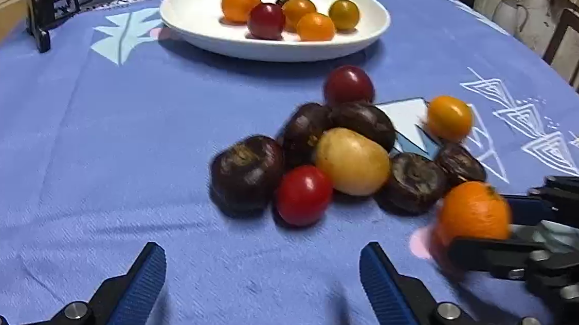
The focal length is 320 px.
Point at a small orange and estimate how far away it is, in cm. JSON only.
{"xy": [447, 115], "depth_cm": 20.4}
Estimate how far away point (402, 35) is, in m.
0.355
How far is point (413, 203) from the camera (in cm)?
16.3
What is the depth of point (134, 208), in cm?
17.2
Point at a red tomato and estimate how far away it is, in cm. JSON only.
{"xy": [305, 191], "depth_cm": 15.5}
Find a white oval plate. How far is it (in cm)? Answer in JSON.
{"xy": [190, 11], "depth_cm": 33.8}
